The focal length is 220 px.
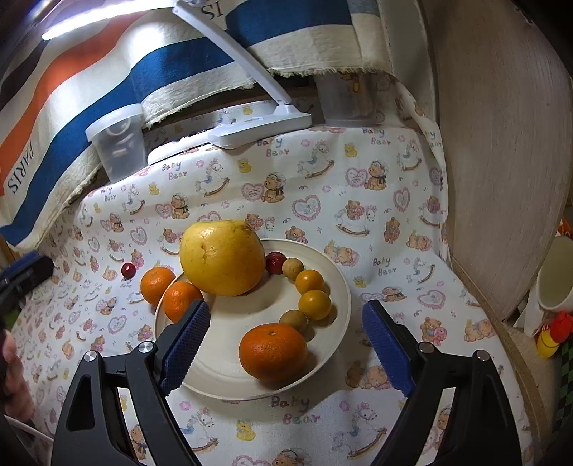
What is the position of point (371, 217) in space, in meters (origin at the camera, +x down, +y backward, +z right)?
(-0.031, -0.258, 0.106)

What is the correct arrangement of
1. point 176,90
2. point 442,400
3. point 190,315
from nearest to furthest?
1. point 190,315
2. point 442,400
3. point 176,90

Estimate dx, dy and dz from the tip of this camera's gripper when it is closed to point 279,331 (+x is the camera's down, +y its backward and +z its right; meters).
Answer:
(0.028, -0.020, -0.006)

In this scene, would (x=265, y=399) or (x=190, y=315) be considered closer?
(x=190, y=315)

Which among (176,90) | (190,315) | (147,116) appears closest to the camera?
(190,315)

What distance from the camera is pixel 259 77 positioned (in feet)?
0.741

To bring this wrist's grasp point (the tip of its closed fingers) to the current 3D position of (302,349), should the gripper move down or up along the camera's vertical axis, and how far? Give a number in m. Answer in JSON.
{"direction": "down", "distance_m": 0.039}

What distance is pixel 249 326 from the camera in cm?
19.8

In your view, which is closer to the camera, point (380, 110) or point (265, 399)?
point (265, 399)

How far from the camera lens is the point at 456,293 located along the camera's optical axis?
0.193 metres

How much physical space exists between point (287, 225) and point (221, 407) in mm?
226

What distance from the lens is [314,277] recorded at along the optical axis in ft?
0.684

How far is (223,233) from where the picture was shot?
197 mm

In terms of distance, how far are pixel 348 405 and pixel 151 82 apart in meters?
0.433

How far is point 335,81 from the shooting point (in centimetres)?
21.8

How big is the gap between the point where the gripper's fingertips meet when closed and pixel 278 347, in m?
0.036

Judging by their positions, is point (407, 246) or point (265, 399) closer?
point (265, 399)

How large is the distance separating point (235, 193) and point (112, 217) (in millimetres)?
217

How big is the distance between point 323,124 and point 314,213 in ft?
0.439

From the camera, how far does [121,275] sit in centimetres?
30.1

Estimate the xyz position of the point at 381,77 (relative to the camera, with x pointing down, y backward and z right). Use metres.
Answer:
(-0.237, -0.229, 0.137)

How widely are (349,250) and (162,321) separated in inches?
9.19

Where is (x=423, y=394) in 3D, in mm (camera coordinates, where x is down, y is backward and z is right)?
(46, -44, 41)

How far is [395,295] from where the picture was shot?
0.227 m

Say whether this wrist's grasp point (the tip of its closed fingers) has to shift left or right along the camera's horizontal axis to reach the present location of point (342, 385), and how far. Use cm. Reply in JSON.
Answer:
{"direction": "right", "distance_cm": 4.3}

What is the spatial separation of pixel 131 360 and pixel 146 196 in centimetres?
27.2

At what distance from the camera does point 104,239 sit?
297mm
